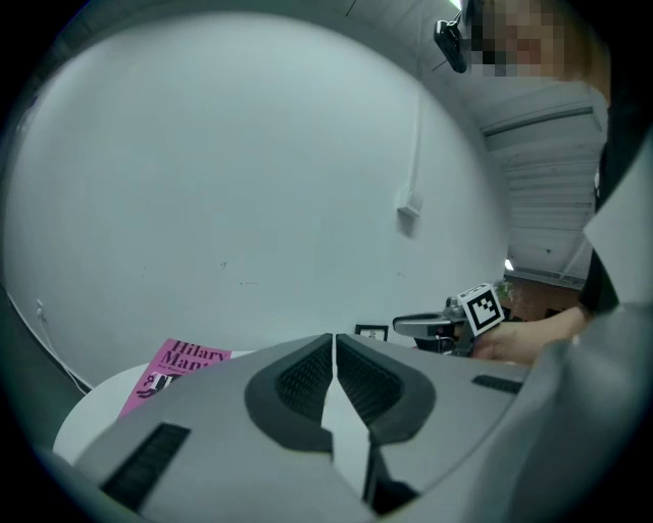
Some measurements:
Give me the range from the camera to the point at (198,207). ~31.7 centimeters
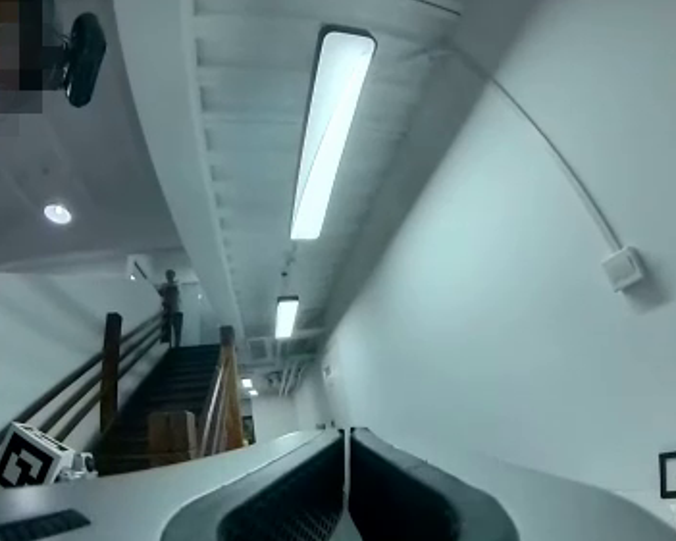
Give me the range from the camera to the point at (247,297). ~311.7 centimeters
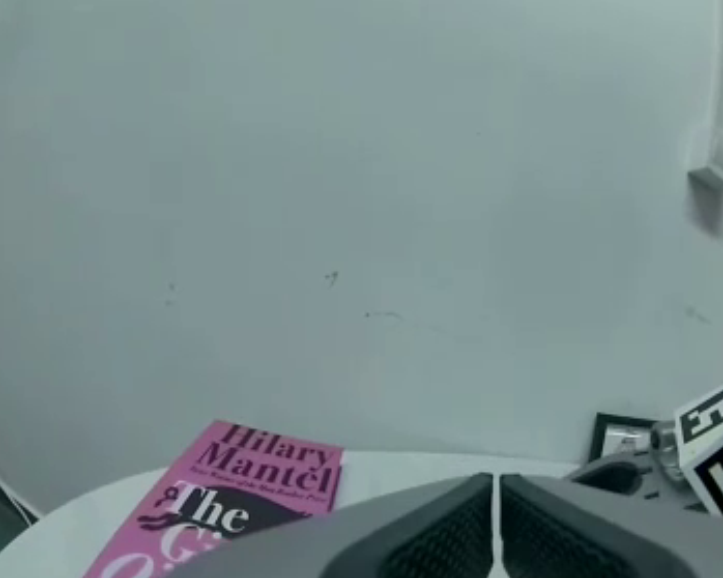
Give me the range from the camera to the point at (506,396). ~40.4 centimeters
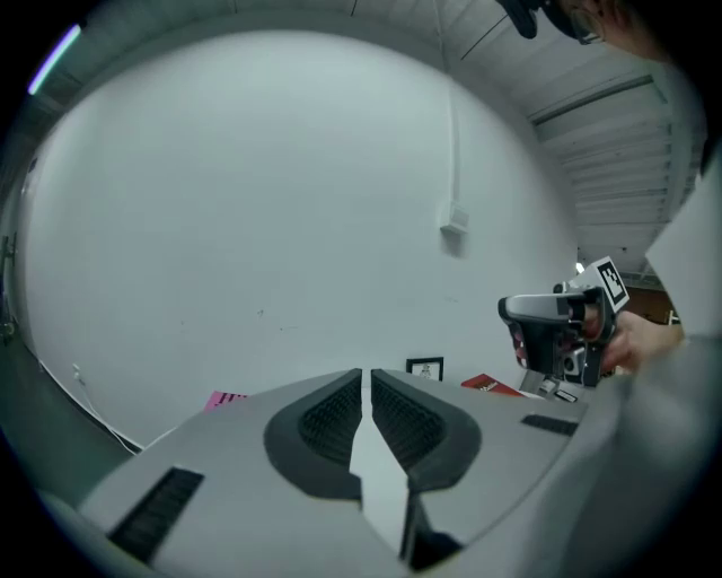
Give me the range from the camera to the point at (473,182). ~52.6 centimeters
